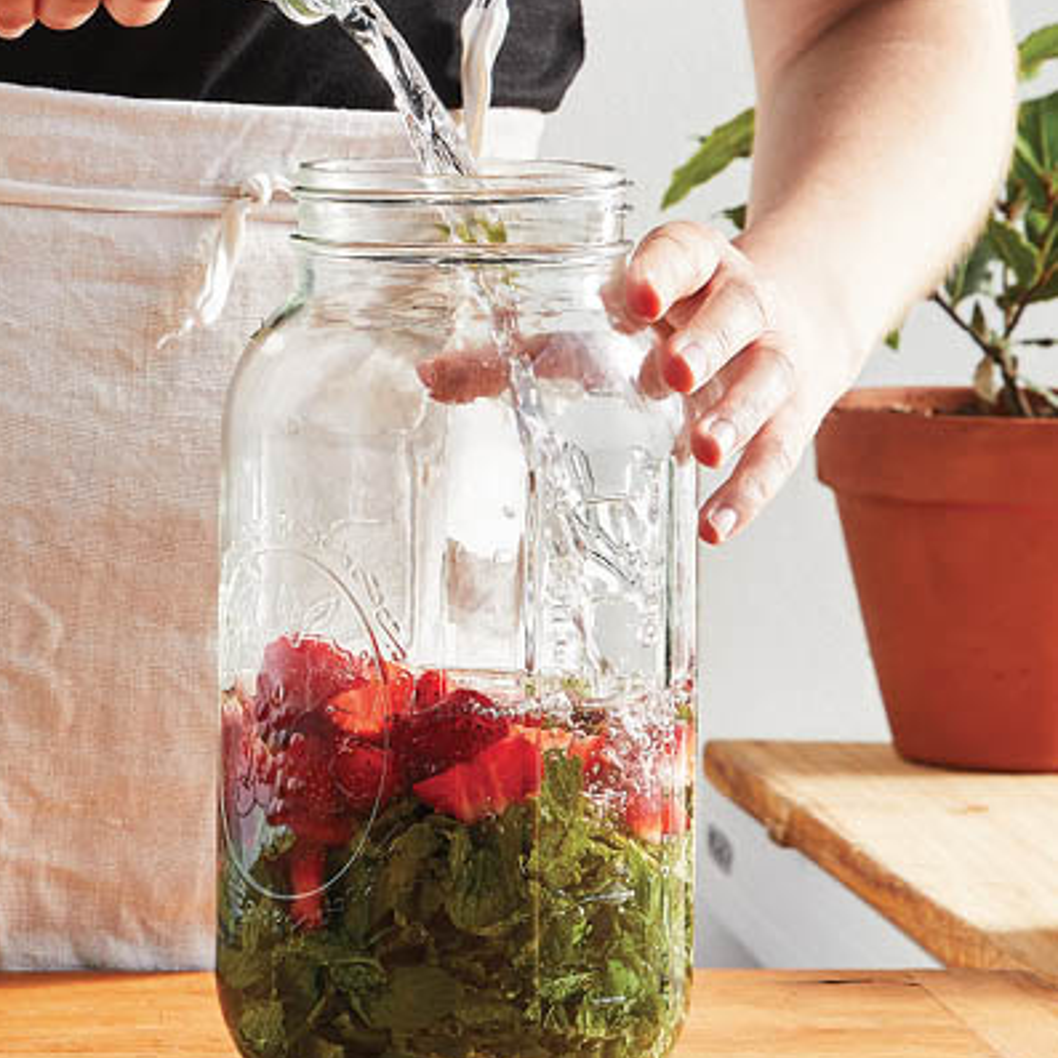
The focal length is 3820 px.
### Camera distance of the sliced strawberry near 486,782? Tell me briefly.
The sliced strawberry near 486,782 appears at a camera distance of 90.8 cm.

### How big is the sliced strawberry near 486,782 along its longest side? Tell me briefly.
At full length, the sliced strawberry near 486,782 measures close to 2.9 cm.

